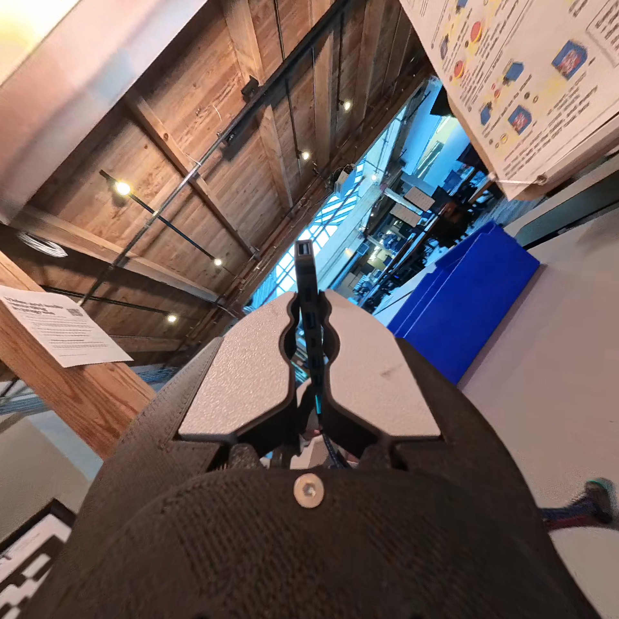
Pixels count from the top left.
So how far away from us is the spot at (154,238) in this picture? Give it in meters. 3.361 meters
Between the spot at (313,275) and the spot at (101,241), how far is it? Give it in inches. 132.6 inches
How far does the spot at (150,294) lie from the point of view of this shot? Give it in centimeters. 394.6 centimeters
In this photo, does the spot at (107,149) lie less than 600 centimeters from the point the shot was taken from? yes
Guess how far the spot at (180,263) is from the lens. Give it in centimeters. 410.1 centimeters
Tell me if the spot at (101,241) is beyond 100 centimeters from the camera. yes
